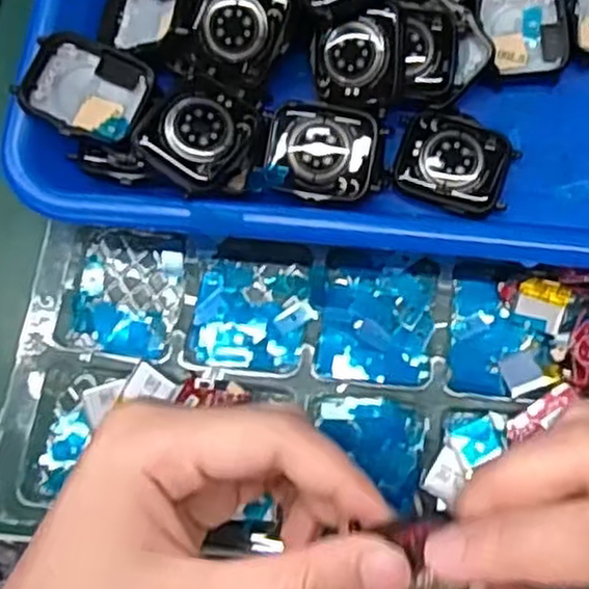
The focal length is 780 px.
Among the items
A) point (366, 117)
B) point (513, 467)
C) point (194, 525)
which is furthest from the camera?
point (366, 117)

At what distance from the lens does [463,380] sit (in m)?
0.296

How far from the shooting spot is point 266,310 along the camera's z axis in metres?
0.308

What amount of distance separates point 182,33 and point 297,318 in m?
0.117

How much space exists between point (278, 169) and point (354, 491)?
0.123 m

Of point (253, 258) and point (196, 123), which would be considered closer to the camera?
point (196, 123)

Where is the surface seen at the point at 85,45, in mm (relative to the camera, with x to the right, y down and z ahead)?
(-78, -94, 294)

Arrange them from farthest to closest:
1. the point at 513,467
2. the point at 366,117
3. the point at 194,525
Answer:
the point at 366,117 > the point at 194,525 > the point at 513,467

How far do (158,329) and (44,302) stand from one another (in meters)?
0.043

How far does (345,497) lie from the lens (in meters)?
0.217

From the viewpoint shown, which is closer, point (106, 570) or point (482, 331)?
point (106, 570)

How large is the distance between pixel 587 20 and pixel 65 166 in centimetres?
21.5

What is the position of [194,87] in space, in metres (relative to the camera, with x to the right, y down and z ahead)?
(-0.037, -0.077, 0.287)

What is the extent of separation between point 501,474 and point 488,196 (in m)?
0.119

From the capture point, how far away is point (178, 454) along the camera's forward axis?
213 mm

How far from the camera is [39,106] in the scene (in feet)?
0.947

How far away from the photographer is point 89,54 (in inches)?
11.74

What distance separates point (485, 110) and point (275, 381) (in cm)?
13.3

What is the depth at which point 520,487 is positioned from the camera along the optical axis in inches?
7.96

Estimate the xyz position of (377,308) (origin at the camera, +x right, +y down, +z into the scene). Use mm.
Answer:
(32, 5, 303)

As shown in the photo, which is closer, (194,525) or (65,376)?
(194,525)

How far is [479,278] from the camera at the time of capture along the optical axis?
305 millimetres

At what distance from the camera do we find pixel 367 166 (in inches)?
11.11
